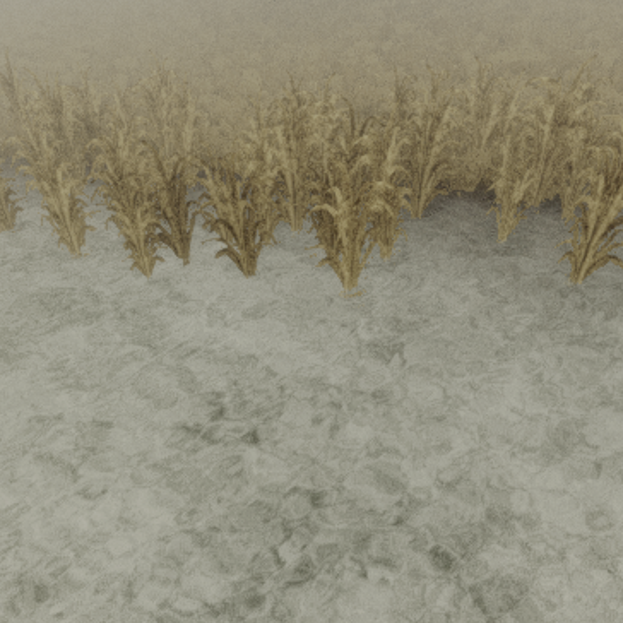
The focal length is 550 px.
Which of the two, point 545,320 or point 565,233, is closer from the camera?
point 545,320

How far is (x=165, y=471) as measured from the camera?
5.36 m

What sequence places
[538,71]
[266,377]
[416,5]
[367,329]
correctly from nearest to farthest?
1. [266,377]
2. [367,329]
3. [538,71]
4. [416,5]

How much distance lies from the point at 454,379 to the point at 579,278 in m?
2.58

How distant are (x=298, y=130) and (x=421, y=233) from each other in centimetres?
250

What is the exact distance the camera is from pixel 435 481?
5256mm

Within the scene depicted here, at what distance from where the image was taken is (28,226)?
9655 millimetres

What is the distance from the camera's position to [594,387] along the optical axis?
20.5ft

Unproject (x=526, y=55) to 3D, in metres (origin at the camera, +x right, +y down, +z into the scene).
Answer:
(5.25, -6.23, 14.77)

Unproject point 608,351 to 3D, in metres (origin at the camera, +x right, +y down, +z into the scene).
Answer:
(3.45, 0.52, 6.70)

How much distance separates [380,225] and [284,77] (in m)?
9.14

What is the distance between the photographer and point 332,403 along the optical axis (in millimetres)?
6085

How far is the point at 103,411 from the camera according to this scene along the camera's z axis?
19.8 feet

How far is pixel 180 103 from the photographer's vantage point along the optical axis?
10486mm

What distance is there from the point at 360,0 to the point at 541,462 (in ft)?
70.1

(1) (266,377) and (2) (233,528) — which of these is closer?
(2) (233,528)

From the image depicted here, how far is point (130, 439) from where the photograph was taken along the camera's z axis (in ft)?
18.7

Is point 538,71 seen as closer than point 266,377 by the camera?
No

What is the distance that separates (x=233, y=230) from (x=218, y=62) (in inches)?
405

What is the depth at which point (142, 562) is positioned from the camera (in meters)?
4.57

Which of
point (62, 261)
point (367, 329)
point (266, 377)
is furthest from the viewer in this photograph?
point (62, 261)

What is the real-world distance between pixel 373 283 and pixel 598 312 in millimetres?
2853

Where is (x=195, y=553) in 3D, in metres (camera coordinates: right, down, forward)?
(-1.04, 2.18, 4.65)
